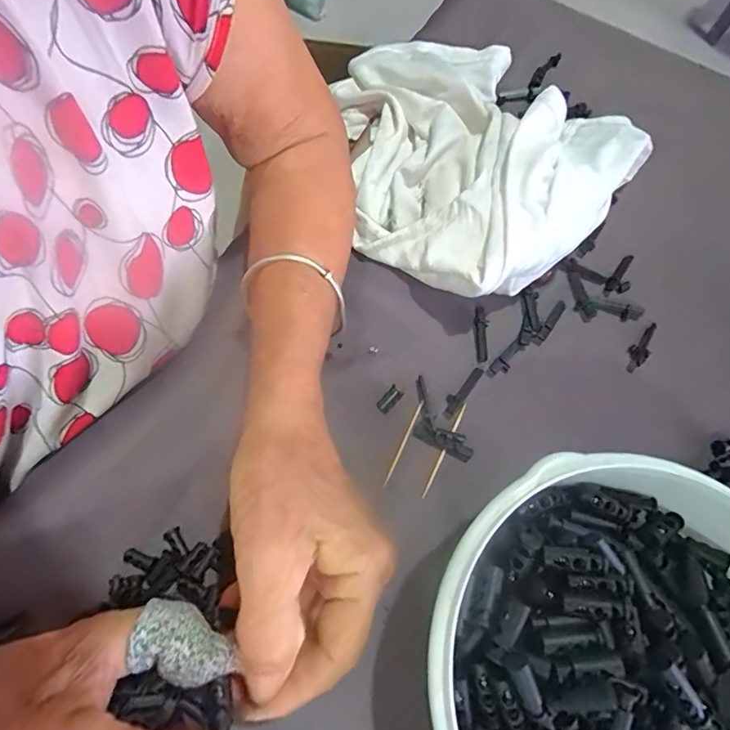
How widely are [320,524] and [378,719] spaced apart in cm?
12.3

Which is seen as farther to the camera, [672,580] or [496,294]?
[496,294]

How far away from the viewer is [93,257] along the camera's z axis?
21.5 centimetres

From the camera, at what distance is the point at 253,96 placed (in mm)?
233

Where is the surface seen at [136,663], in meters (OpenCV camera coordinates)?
(-0.084, 0.110, 0.175)

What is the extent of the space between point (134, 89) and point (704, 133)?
435 mm

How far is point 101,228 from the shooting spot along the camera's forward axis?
0.207 m

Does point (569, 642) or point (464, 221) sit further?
point (464, 221)

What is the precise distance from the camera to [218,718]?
17.9 cm

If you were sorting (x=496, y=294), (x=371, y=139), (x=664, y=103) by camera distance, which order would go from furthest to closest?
1. (x=664, y=103)
2. (x=371, y=139)
3. (x=496, y=294)

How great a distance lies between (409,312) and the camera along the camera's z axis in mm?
305

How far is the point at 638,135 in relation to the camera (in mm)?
315

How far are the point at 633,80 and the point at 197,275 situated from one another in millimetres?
399

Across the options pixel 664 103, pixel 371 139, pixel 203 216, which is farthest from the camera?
pixel 664 103

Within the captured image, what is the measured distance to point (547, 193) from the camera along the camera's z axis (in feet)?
0.910

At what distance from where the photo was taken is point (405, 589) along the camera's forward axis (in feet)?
0.827

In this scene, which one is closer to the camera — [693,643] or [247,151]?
[693,643]

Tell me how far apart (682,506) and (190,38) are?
29.5 cm

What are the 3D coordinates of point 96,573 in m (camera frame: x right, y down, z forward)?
(-0.143, 0.111, 0.253)

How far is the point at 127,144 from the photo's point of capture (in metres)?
0.202

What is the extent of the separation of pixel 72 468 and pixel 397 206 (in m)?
0.250

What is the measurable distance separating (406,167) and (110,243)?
0.630ft

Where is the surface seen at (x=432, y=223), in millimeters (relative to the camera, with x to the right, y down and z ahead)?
(42, -89, 294)
